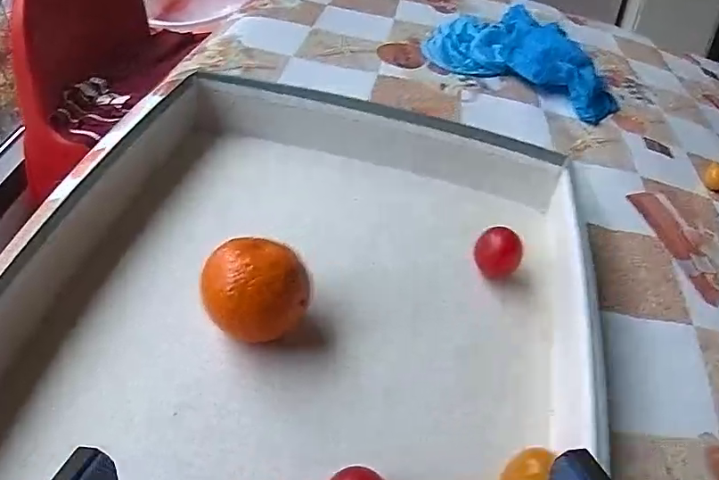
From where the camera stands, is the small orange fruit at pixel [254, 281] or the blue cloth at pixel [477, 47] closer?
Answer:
the small orange fruit
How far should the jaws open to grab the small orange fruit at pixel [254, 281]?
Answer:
3.8 centimetres
